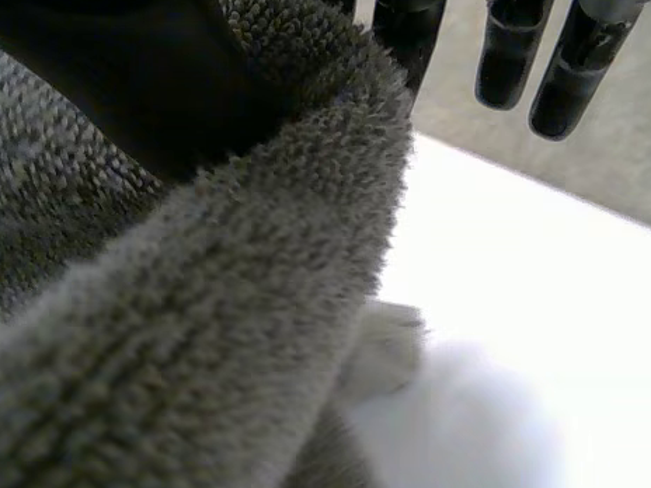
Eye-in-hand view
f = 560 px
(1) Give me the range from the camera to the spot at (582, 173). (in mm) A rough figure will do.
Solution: 581 mm
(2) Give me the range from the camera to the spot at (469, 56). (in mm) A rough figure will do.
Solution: 639 mm
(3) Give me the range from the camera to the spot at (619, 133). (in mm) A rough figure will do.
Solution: 551 mm
